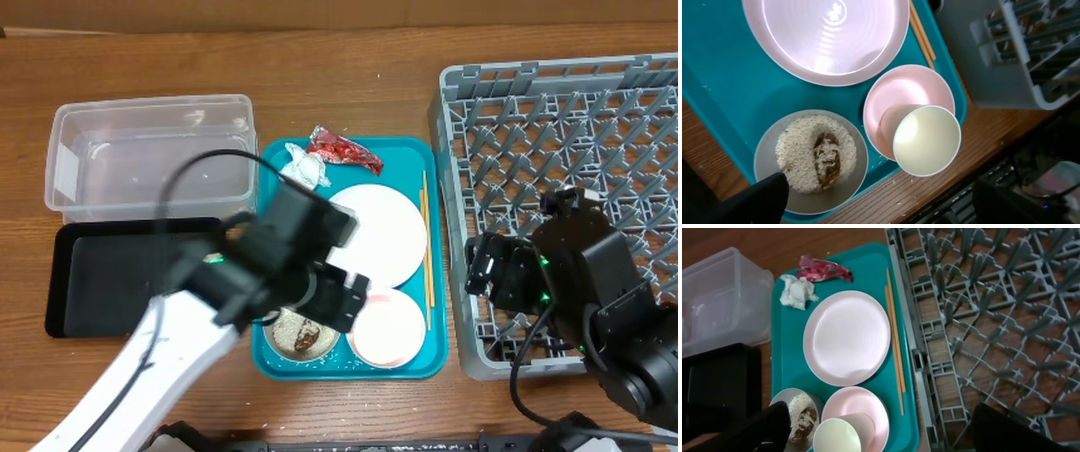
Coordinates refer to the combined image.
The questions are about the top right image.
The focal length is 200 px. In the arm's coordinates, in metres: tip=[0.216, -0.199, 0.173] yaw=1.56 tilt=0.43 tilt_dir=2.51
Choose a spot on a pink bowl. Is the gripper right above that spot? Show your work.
Pink bowl: pixel (899, 93)
Where the gripper would land: (848, 128)
Error right in the picture ≈ 0.071 m
Error up in the picture ≈ 0.040 m
Picture right, in the arm's axes = (cos(yaw), sin(yaw)) = (cos(1.56), sin(1.56)) = (0.011, 1.000)
Picture up, in the arm's axes = (-sin(yaw), cos(yaw)) = (-1.000, 0.011)
Move = error right × picture right + error up × picture up = 0.071 × (0.011, 1.000) + 0.040 × (-1.000, 0.011) = (-0.039, 0.071) m
Target = tip + move = (0.216, -0.199) + (-0.039, 0.071) = (0.177, -0.128) m
Distance to move = √((-0.039)² + 0.071²) = 0.081 m
Lined up (within 0.02 m)? 0.081 ≥ 0.02, so no
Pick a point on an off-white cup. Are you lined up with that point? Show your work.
Off-white cup: pixel (926, 140)
Where the gripper would land: (848, 128)
Error right in the picture ≈ 0.093 m
Error up in the picture ≈ -0.017 m
Picture right, in the arm's axes = (cos(yaw), sin(yaw)) = (cos(1.56), sin(1.56)) = (0.011, 1.000)
Picture up, in the arm's axes = (-sin(yaw), cos(yaw)) = (-1.000, 0.011)
Move = error right × picture right + error up × picture up = 0.093 × (0.011, 1.000) + (-0.017) × (-1.000, 0.011) = (0.018, 0.093) m
Target = tip + move = (0.216, -0.199) + (0.018, 0.093) = (0.234, -0.106) m
Distance to move = √(0.018² + 0.093²) = 0.095 m
Lined up (within 0.02 m)? 0.095 ≥ 0.02, so no
